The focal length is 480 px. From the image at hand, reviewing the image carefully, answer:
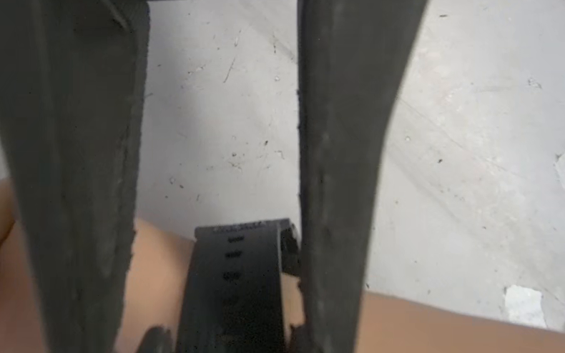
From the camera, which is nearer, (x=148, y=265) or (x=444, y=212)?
(x=148, y=265)

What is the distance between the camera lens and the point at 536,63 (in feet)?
0.71

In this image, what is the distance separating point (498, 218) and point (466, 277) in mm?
26

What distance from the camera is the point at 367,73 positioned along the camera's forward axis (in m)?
0.06

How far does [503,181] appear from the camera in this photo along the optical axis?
208 millimetres

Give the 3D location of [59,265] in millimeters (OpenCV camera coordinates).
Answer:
(-31, 11, 67)

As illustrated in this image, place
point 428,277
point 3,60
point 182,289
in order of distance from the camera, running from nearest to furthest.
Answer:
point 3,60, point 182,289, point 428,277

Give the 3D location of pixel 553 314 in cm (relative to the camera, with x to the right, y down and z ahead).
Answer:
(9.7, 4.5, 19.9)

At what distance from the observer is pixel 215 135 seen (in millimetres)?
215

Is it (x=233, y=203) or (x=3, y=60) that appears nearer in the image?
(x=3, y=60)

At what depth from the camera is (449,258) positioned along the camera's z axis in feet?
0.67

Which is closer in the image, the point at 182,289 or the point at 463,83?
the point at 182,289

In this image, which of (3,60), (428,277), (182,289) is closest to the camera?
(3,60)

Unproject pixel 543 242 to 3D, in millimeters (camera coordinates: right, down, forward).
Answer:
(98, 21, 203)

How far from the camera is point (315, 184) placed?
0.218 ft

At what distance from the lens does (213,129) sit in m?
0.21

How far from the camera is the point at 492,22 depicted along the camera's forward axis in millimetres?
221

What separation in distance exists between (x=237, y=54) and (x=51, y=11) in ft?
0.54

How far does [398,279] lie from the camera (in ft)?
0.66

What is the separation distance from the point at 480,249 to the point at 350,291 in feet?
0.49

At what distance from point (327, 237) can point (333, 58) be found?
0.02 meters

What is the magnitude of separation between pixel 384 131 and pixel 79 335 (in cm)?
5.0
